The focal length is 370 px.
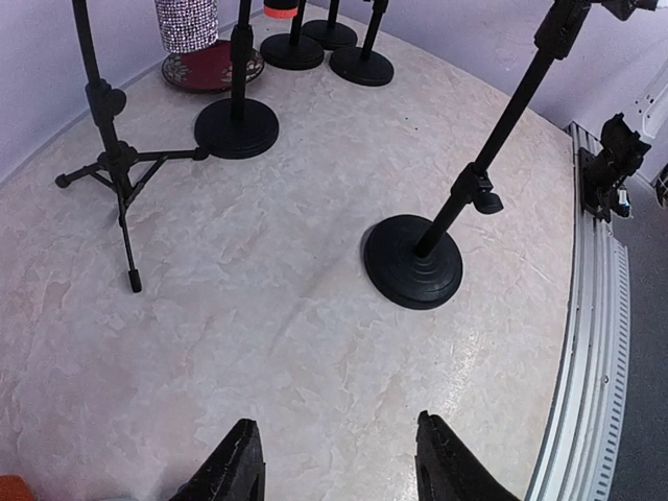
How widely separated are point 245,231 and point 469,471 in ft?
1.12

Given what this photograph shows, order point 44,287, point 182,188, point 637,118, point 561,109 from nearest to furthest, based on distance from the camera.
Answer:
point 44,287
point 182,188
point 637,118
point 561,109

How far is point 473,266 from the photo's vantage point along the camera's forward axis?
414 mm

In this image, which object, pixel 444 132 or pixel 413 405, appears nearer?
pixel 413 405

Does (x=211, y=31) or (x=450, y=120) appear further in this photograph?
(x=450, y=120)

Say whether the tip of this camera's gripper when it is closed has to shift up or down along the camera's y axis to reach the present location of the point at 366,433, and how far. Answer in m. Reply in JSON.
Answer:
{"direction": "down", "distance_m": 0.109}

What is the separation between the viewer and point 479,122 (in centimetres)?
58.8

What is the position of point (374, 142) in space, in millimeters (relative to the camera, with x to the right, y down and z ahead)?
(54, -149, 491)

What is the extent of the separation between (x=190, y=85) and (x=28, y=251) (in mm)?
317

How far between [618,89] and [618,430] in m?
0.70

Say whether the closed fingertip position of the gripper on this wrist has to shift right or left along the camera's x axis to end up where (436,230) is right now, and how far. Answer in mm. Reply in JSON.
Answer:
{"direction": "right", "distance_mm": 94}

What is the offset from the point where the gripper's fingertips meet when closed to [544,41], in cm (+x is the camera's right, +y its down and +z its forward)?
(12.2, -17.5, 7.5)

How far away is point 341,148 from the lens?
0.47 metres

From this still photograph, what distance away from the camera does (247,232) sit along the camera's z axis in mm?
376

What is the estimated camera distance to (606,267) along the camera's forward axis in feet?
1.55

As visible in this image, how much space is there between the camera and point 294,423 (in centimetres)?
28.8

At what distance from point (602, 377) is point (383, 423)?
30.6 centimetres

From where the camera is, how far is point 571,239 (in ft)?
1.59

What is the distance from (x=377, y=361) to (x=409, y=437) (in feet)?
0.26

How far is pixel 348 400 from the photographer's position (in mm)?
308

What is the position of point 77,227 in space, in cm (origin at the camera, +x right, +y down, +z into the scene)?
(-28.0, -2.6, 33.4)

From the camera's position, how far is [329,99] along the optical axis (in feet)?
1.73

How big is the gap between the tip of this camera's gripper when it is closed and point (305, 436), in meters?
0.22

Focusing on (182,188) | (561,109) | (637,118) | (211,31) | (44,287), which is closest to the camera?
(211,31)

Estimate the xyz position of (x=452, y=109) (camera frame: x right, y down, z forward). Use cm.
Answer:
(20.4, -24.7, 58.8)

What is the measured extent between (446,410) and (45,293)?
1.353 feet

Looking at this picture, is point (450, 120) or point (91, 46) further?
point (450, 120)
